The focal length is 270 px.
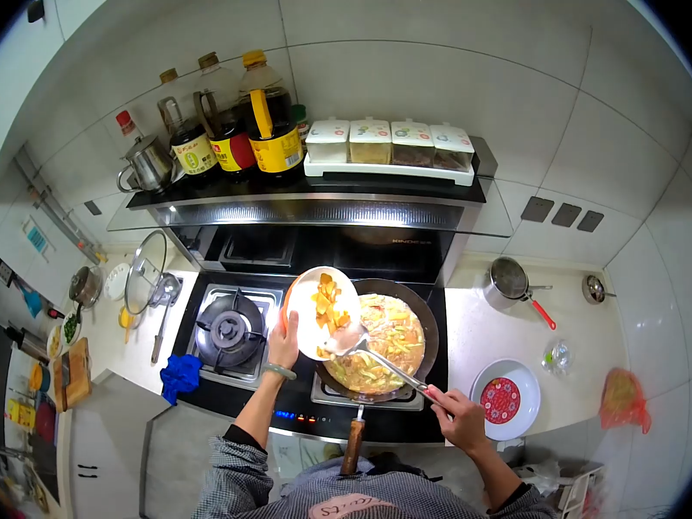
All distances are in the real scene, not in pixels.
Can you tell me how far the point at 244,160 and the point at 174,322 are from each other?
678 millimetres

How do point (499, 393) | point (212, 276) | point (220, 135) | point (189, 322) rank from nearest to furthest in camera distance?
point (220, 135)
point (499, 393)
point (189, 322)
point (212, 276)

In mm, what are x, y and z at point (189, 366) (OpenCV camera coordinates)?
(-485, 326, 672)

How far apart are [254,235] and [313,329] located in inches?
21.49

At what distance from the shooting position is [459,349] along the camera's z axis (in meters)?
0.700

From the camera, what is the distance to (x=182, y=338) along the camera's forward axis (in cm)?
75.9

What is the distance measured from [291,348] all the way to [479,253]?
695 millimetres

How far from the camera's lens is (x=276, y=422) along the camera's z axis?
633 mm

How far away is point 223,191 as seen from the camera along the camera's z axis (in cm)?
52.7

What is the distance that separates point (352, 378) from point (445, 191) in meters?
0.474

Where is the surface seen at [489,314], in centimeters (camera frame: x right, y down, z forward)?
(46.0, 16.9, 75.2)

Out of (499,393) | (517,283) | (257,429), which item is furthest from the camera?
(517,283)

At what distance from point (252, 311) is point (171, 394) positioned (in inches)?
15.99

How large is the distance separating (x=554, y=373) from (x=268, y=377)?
0.815 m

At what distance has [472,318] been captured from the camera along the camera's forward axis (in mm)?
750

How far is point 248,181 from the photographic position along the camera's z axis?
0.507 m

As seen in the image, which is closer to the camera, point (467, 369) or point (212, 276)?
point (467, 369)

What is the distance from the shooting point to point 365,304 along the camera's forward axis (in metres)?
0.712

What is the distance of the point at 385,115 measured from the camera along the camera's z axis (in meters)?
0.456

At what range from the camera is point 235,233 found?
3.216 feet

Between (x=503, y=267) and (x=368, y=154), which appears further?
(x=503, y=267)

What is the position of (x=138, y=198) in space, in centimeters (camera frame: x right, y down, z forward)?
(-52.6, -16.5, 51.4)

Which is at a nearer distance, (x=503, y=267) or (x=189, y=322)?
(x=503, y=267)
